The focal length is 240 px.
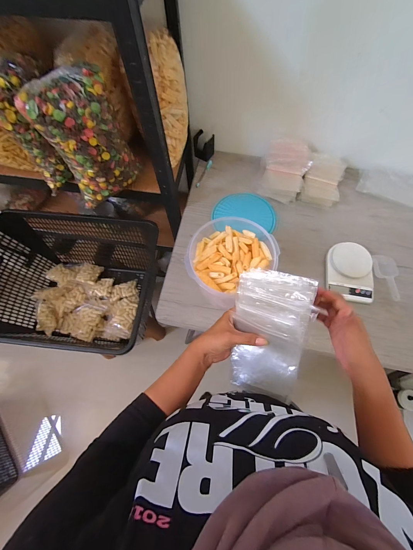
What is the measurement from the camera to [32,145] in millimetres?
659

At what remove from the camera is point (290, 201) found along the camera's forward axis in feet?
2.680

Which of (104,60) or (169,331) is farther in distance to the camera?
(169,331)

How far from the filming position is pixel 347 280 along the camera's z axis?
2.334ft

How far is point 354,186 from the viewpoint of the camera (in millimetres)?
862

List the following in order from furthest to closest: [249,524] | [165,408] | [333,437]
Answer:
[165,408] → [333,437] → [249,524]

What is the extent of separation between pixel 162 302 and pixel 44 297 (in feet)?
1.822

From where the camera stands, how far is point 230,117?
85.4 centimetres

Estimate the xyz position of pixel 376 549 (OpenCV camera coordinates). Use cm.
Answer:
(11.8, 19.0, 16.9)

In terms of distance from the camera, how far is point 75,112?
0.516 metres

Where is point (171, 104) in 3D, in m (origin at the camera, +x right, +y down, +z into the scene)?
(-0.094, -0.455, 0.650)

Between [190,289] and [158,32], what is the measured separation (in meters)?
0.647

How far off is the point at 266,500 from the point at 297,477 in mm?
36

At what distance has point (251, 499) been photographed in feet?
0.626

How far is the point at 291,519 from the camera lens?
0.182 metres

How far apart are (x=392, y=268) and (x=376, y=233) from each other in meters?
0.149

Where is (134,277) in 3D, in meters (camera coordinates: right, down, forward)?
(-0.325, 0.010, 1.100)

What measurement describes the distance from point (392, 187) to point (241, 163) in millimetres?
540

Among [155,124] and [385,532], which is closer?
[385,532]

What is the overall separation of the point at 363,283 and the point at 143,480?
28.93 inches

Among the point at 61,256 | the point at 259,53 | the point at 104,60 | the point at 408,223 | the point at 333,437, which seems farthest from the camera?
the point at 61,256

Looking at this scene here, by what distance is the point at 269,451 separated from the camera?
0.251 m
